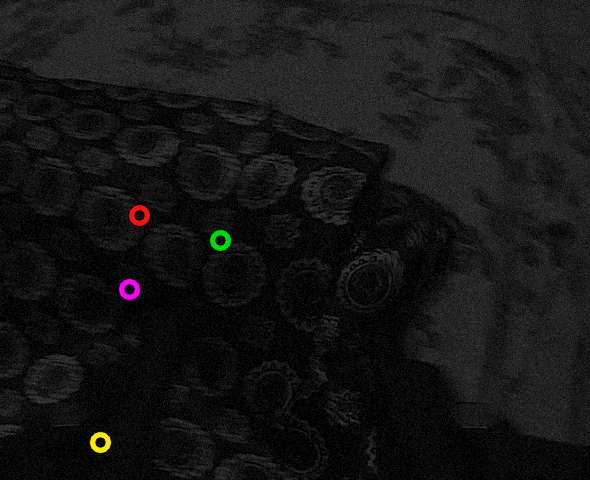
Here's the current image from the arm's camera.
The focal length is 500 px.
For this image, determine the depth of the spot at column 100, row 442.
2.7 inches
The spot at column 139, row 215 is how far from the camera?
4.8 inches
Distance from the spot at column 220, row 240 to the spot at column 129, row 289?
1.1 inches
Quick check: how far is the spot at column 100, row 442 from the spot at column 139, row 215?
2.5 inches
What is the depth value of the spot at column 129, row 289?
4.8 inches
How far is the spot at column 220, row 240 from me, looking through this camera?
4.7 inches
